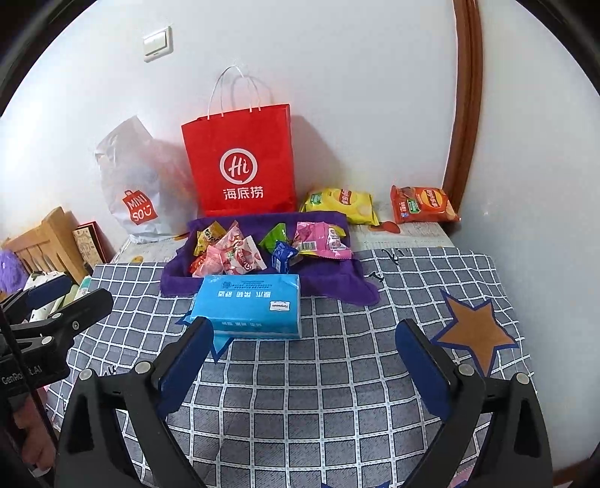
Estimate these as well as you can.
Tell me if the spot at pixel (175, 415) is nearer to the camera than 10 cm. no
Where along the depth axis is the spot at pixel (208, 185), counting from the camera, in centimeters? 48.3 cm
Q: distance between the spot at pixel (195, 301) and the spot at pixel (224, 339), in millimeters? 72 mm
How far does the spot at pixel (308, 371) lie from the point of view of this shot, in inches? 11.2 in
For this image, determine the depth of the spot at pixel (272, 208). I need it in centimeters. 52.0 cm
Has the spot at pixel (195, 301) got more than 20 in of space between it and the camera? no
